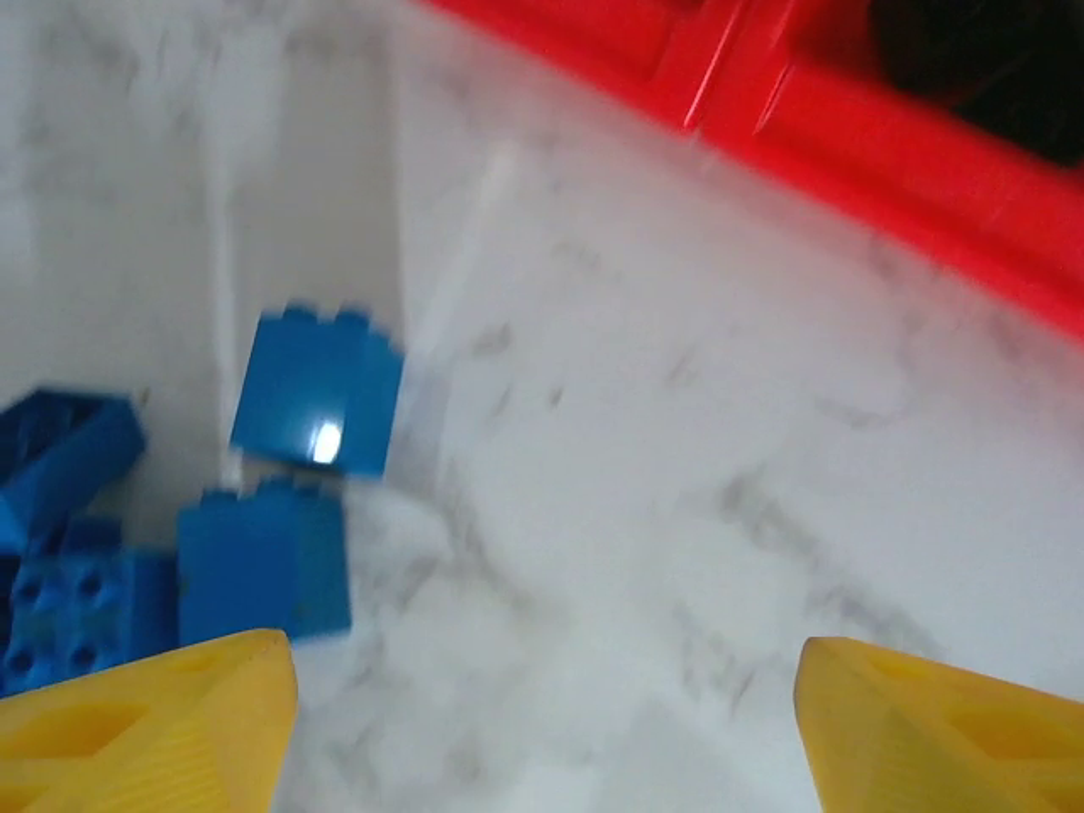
**Question:** To switch this shot from landscape to portrait, suppose you rotate it a quarter turn to the right, clockwise. Would the blue brick at [70, 444] then sit below or above the blue lego at [322, 380]?
**Answer:** above

**Question:** If the photo were cut vertically halfway between the blue brick at [70, 444] and the blue lego at [322, 380], would the blue lego at [322, 380] be on the left or right piece?
**Answer:** right

